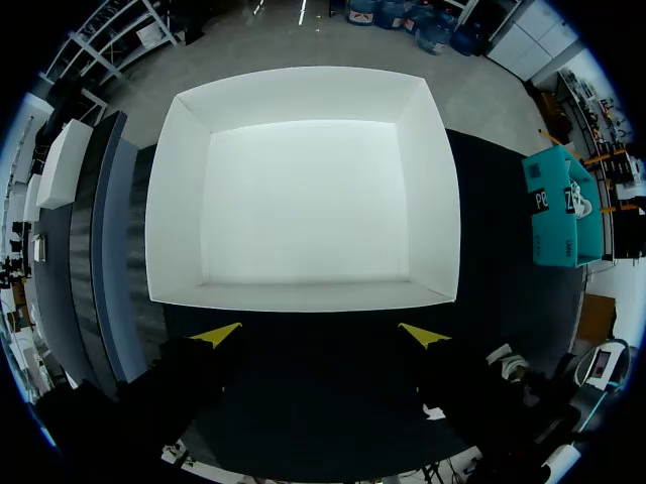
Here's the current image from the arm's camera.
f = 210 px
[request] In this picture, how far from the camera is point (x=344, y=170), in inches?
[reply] 13.6 in
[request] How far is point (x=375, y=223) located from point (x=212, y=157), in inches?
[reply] 12.9 in
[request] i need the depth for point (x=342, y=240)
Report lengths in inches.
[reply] 13.7 in
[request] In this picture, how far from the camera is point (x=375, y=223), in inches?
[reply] 13.7 in
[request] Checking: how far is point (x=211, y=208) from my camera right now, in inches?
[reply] 13.6 in
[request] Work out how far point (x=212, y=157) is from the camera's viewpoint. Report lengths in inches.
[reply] 13.6 in
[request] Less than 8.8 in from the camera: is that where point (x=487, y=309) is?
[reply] no
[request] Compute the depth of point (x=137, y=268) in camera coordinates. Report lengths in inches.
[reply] 13.7 in
